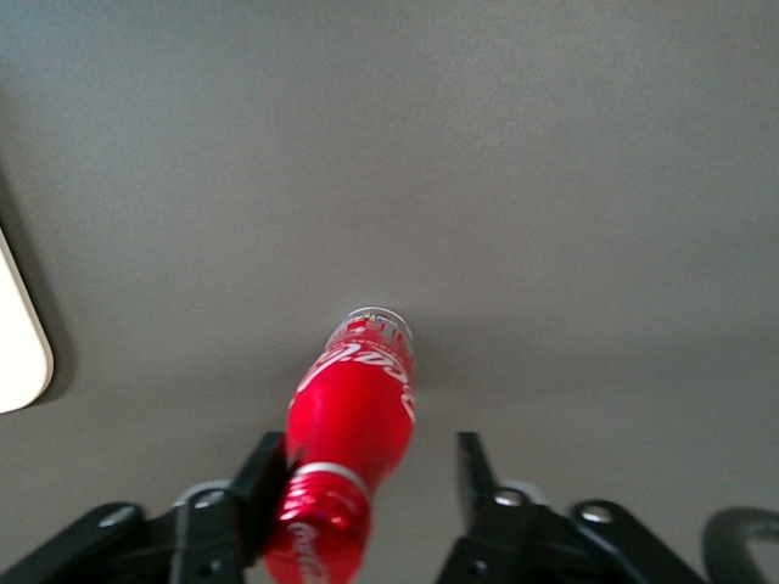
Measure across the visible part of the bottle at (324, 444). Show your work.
Actual size ≈ 3.8 cm
Opposite edges: (285, 437), (399, 459)
Apparent size = √((399 − 285)² + (459 − 437)²) = 116 px
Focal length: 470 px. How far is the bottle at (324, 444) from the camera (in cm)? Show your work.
Depth = focal length × actual size / apparent size = 470 × 3.8 / 116 = 15.4 cm
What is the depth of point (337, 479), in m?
0.123
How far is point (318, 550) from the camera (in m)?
0.114
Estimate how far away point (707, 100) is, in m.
0.265
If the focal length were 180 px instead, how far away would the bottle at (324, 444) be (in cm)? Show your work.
Depth = focal length × actual size / apparent size = 180 × 3.8 / 116 = 5.9 cm
